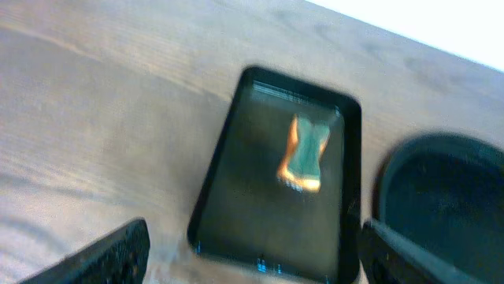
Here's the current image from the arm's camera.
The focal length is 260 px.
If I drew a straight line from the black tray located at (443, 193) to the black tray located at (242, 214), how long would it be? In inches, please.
12.2 in

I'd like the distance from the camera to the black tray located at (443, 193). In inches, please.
15.1 in

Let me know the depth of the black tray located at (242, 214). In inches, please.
12.1 in

